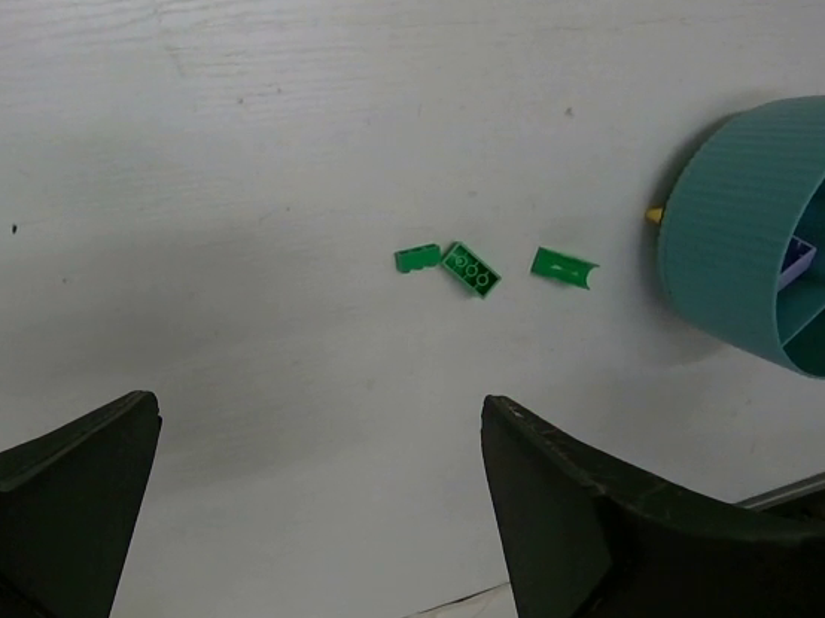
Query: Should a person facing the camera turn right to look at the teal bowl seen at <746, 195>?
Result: no
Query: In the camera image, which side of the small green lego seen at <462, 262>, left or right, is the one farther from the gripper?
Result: right
